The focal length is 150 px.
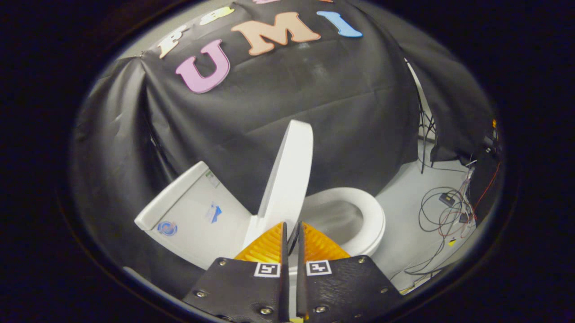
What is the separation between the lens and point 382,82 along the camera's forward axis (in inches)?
20.41

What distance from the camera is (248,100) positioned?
1.955 feet

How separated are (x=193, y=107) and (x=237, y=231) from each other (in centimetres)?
71.2

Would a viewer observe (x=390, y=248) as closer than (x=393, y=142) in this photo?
Yes

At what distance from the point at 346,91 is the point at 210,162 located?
81.1 cm

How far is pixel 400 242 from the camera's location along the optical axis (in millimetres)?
475

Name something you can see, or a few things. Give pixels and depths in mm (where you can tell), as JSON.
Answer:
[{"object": "white toilet lid", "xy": [287, 175]}, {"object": "thin stand leg", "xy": [423, 146]}, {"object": "tank", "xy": [193, 211], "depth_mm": 321}, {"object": "open seat ring", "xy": [366, 215]}]

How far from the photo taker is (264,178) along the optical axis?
76.3cm

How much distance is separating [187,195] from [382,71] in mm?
1019

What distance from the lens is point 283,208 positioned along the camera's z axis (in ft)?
0.449

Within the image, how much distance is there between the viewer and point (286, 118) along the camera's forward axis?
0.635 meters

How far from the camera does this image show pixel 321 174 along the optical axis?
0.755 metres

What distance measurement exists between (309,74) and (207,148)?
66.4 centimetres

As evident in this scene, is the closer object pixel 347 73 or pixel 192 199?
pixel 192 199

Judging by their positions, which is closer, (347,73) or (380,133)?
(347,73)

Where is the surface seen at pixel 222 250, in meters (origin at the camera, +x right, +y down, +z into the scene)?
(-0.197, 0.271, 0.323)

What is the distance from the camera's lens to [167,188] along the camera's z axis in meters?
0.277

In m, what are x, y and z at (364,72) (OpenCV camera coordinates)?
(0.359, -0.534, 0.510)
